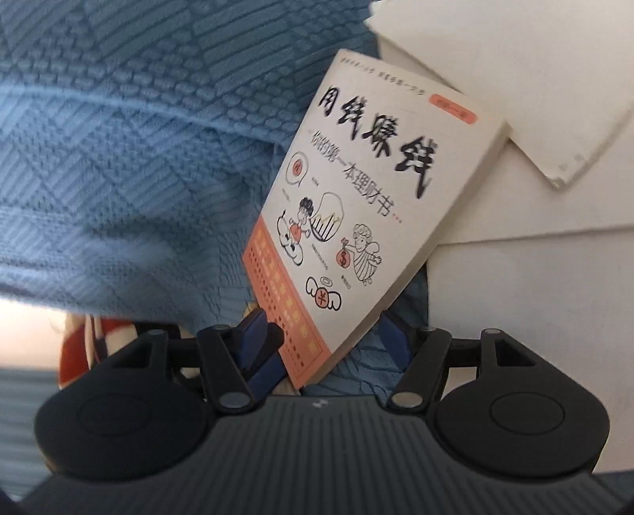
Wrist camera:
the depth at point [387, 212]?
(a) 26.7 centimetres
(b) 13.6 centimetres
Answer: b
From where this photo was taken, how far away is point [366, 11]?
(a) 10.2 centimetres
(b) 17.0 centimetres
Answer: b
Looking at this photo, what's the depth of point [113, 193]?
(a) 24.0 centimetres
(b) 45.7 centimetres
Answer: a
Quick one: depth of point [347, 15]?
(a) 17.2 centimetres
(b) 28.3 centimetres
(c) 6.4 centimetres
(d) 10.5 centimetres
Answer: a
